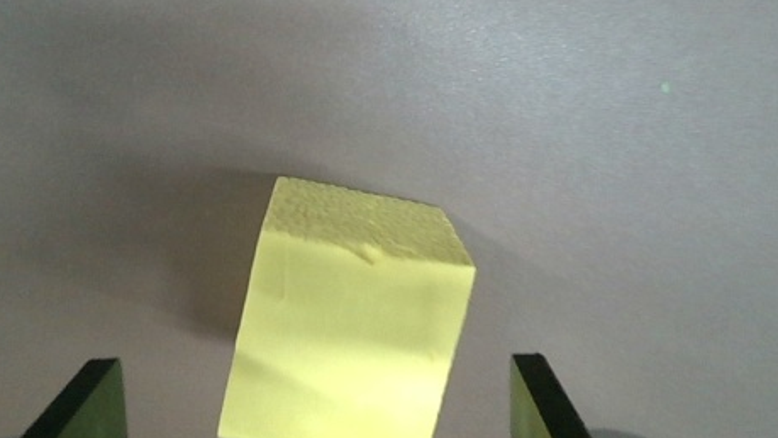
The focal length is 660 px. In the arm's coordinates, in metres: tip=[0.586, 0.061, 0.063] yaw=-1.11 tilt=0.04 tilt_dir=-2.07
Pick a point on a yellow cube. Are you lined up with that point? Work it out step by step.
Yellow cube: pixel (363, 275)
Going straight down, the gripper lands at: (319, 345)
Gap right in the picture ~ 0.012 m
Gap up in the picture ~ 0.019 m
Picture right, in the arm's axes = (cos(yaw), sin(yaw)) = (cos(-1.11), sin(-1.11)) = (0.445, -0.896)
Picture up, in the arm's axes = (-sin(yaw), cos(yaw)) = (0.896, 0.445)
Move = gap right * picture right + gap up * picture up = 0.012 * (0.445, -0.896) + 0.019 * (0.896, 0.445) = (0.022, -0.002) m
Goal = tip + move = (0.586, 0.061) + (0.022, -0.002) = (0.608, 0.059) m
Distance to move = sqrt(0.022**2 + (-0.002)**2) = 0.022 m
Lined up (within 0.02 m)? 0.022 >= 0.02, so no
